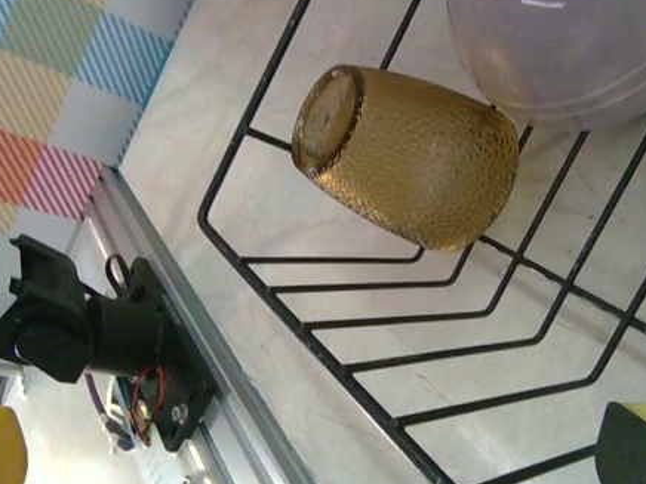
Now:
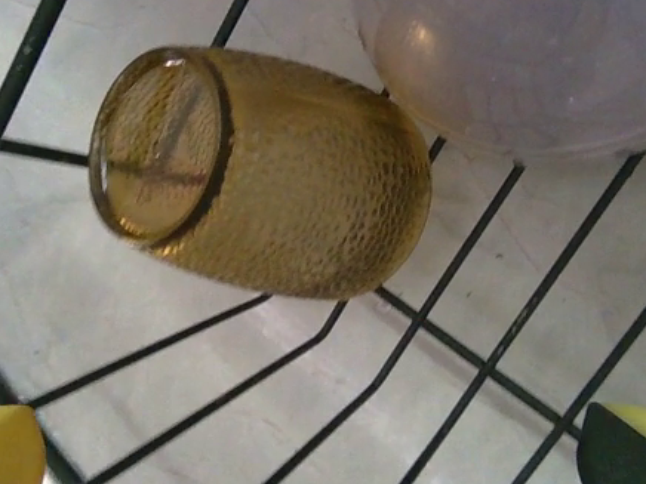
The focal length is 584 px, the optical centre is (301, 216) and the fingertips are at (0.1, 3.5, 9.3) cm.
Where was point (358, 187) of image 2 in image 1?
[447, 137]
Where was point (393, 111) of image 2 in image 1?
[490, 110]
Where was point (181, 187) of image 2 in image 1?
[336, 133]
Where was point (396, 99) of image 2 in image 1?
[492, 102]
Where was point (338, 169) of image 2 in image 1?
[431, 123]
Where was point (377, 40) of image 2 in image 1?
[469, 63]
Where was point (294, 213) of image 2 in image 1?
[401, 147]
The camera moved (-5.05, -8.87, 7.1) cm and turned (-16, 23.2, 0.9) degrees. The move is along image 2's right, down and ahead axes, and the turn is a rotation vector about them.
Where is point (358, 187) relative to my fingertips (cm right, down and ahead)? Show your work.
Same point in image 1: (447, 137)
Lens distortion: small
Corrected for the turn = (447, 137) rotated by (16, -23.2, -0.9) degrees = (204, -40)
Parallax in y = -40 − 187 = -227 px
Pixels from centre = -40 − 216 = -256 px
Depth = (focal length × move down − pixels from centre × move ahead) / parallax = (584 × (-8.87) − (-256) × 7.1) / (-227) = (-5180.08 − (-1817.6)) / (-227) = -3362.48 / (-227) = 14.8 cm
Right of the camera = (x − centre x) × depth / focal length = (358 − 301) × 14.8 / 584 = 1.4 cm
Down from the camera = (y − centre y) × depth / focal length = (187 − 216) × 14.8 / 584 = -0.7 cm
From the fingertips = (right, down, depth) − fingertips = (1.4, -0.7, 14.8) − (0.1, 3.5, 9.3) = (1.3, -4.2, 5.5) cm
If I closed now, would that point be between the fingertips? no
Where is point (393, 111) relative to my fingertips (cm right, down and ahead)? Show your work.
Same point in image 1: (490, 110)
Lens distortion: small
Corrected for the turn = (490, 110) rotated by (16, -23.2, -0.9) degrees = (249, -66)
Parallax in y = -66 − 111 = -177 px
Pixels from centre = -66 − 216 = -282 px
Depth = (focal length × move down − pixels from centre × move ahead) / parallax = (584 × (-8.87) − (-282) × 7.1) / (-177) = (-5180.08 − (-2002.2)) / (-177) = -3177.88 / (-177) = 18.0 cm
Right of the camera = (x − centre x) × depth / focal length = (393 − 301) × 18.0 / 584 = 2.8 cm
Down from the camera = (y − centre y) × depth / focal length = (111 − 216) × 18.0 / 584 = -3.2 cm
From the fingertips = (right, down, depth) − fingertips = (2.8, -3.2, 18.0) − (0.1, 3.5, 9.3) = (2.7, -6.7, 8.7) cm
If I closed now, would that point be between the fingertips? no
